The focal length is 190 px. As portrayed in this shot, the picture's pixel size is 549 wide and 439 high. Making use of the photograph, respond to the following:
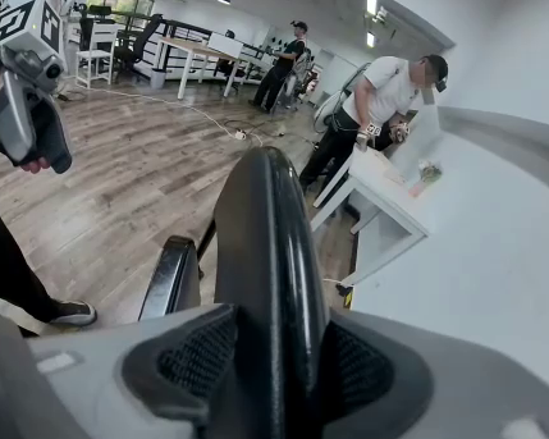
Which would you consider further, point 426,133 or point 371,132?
point 426,133

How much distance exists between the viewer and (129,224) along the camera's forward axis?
1.015 m

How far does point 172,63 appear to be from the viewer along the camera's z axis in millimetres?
2548

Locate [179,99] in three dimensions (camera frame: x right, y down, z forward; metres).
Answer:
(-1.405, -1.760, 2.374)

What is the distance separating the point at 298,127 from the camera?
3.829 m

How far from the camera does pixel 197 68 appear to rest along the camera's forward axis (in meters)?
3.132

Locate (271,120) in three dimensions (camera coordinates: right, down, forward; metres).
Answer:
(-0.052, -1.852, 3.349)

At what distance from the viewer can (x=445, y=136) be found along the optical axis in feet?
4.124

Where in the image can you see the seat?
(170, 275)

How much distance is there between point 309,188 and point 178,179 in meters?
1.416

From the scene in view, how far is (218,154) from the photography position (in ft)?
6.182

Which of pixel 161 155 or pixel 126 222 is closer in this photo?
pixel 126 222

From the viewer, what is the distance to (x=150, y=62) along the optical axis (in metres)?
2.265

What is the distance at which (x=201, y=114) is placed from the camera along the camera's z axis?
91.91 inches

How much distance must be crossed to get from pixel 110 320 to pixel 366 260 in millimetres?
1682

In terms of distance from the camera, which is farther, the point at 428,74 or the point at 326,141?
the point at 326,141

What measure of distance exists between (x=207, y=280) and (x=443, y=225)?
4.468 ft

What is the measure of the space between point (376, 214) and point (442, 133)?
3.322 ft
